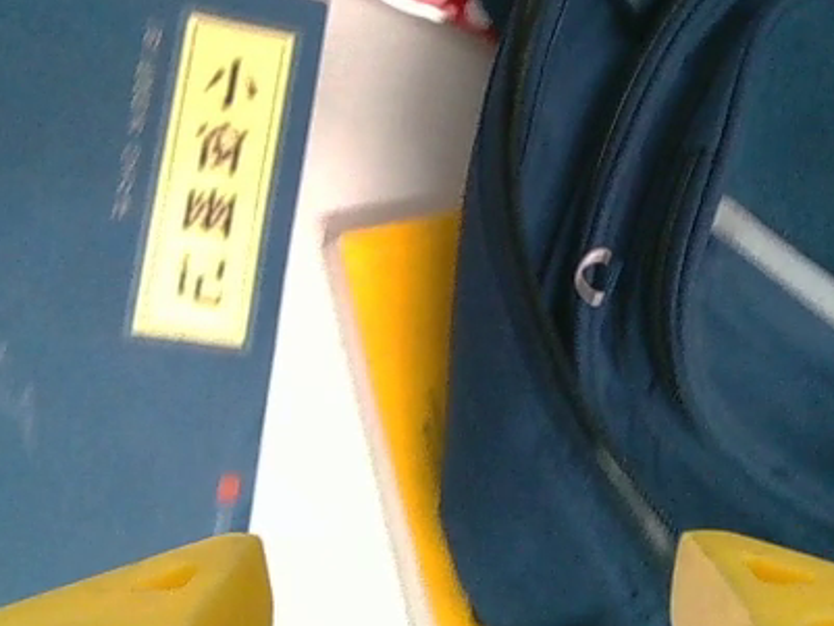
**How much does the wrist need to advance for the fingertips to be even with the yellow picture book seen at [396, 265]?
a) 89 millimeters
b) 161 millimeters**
b) 161 millimeters

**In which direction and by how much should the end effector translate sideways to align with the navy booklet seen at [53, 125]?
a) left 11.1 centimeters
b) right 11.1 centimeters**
a) left 11.1 centimeters

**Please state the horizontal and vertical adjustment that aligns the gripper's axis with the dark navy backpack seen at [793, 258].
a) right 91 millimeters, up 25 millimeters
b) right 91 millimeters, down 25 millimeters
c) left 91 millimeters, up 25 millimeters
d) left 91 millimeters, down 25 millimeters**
b) right 91 millimeters, down 25 millimeters

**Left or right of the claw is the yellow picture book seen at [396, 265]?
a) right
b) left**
b) left

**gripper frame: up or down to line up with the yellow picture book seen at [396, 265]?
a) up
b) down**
b) down

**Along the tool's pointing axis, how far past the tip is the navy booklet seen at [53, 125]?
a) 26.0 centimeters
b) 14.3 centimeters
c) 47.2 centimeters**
b) 14.3 centimeters

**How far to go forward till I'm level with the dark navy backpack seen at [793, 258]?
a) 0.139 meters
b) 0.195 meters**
a) 0.139 meters

